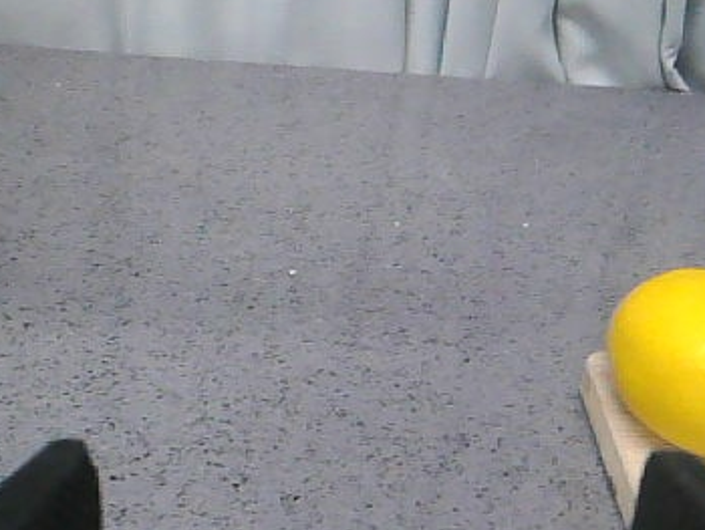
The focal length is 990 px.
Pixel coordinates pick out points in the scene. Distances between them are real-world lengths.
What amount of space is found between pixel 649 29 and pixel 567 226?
0.702 feet

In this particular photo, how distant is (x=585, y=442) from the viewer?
0.406 metres

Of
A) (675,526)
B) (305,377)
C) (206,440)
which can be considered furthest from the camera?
(305,377)

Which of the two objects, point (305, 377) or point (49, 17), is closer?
point (305, 377)

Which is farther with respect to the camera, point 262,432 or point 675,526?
point 262,432

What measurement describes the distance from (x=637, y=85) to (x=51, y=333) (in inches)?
18.30

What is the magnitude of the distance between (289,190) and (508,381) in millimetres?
184

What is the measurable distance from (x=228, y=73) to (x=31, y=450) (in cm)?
35.8

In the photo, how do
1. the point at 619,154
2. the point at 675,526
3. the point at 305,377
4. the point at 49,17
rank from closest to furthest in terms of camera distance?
the point at 675,526 < the point at 305,377 < the point at 619,154 < the point at 49,17

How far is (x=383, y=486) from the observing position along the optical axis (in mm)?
378

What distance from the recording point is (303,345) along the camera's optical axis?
443mm

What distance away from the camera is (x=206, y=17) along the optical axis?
681 millimetres

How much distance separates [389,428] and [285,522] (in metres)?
0.064

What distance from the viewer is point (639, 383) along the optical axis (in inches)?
14.34

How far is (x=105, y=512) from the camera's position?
1.175 feet

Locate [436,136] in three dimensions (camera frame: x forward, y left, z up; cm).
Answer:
(62.5, -5.3, 8.2)

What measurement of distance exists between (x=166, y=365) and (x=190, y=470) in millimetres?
61

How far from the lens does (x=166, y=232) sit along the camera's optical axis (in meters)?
0.508

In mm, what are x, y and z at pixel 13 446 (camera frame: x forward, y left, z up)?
(380, 127, -68)

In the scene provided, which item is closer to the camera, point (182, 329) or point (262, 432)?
point (262, 432)

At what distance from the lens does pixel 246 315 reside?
0.458 m

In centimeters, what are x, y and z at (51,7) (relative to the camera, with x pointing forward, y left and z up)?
(66.9, 20.2, 17.3)

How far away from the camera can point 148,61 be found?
678 mm
